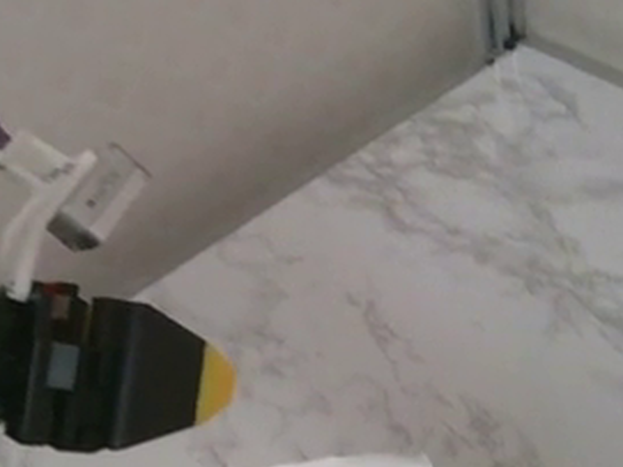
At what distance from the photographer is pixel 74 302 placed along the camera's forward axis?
359 millimetres

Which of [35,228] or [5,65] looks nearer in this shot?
[35,228]

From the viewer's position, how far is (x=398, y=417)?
64.9 centimetres

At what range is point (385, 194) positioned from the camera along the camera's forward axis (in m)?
0.828

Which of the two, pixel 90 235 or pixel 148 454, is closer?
pixel 90 235

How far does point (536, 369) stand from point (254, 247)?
0.911 ft

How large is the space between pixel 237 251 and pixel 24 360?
47.6cm

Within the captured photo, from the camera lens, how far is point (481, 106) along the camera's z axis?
88.7 cm

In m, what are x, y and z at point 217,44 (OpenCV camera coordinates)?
(-0.084, -0.164, 0.809)

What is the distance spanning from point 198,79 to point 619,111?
1.219ft

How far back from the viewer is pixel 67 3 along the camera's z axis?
705 mm

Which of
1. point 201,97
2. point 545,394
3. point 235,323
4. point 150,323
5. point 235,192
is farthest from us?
point 235,192

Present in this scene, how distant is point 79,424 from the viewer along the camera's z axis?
1.144 ft

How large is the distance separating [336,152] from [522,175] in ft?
0.683

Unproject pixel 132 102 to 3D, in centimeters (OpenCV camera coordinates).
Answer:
(-15.5, -11.2, 78.2)

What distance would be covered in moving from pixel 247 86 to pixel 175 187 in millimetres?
114

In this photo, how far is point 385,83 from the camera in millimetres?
952

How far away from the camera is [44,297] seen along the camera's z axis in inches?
13.80

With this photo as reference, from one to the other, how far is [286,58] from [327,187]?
0.413 ft

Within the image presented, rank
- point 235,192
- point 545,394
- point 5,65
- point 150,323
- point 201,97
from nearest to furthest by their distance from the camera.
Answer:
point 150,323, point 545,394, point 5,65, point 201,97, point 235,192

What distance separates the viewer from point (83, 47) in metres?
0.731

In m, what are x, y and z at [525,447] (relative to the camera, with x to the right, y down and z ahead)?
(0.141, 0.143, 0.609)
